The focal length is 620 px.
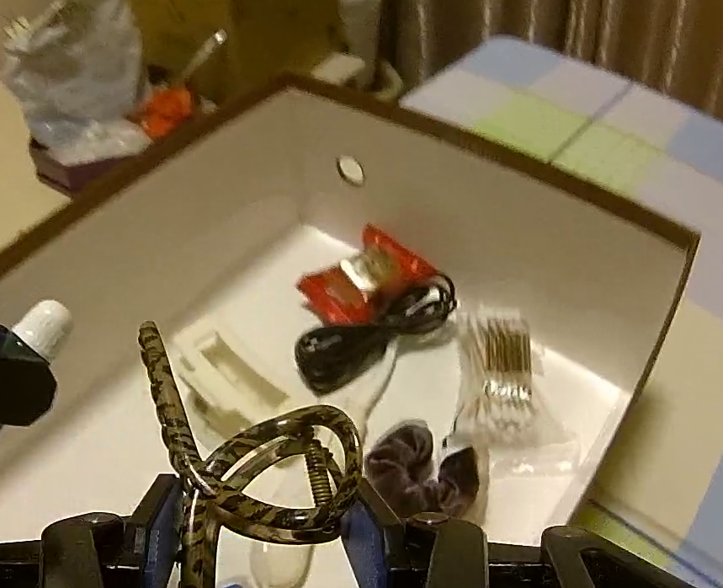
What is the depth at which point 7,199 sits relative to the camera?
991mm

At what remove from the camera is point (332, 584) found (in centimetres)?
26.6

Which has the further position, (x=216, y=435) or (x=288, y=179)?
(x=288, y=179)

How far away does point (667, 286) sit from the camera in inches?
11.19

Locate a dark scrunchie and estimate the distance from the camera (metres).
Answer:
(421,466), 0.288 metres

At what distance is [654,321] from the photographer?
301 millimetres

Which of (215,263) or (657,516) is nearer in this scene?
(657,516)

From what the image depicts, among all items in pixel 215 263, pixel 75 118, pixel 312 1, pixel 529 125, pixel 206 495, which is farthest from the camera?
pixel 312 1

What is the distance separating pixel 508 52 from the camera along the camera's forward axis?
651 millimetres

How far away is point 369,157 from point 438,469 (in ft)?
0.585

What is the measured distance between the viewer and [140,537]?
91mm

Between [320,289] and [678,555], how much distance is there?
24.9 centimetres

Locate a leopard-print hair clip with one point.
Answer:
[265,474]

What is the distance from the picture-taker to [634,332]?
31.4 cm

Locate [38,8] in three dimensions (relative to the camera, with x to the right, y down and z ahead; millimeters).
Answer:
(-824, -788, 1399)

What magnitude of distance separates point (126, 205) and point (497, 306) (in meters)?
0.214

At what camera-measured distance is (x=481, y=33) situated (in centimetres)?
158.5

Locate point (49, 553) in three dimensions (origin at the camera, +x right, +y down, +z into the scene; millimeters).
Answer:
(-43, 36, 75)

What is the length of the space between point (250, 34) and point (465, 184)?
36.59 inches
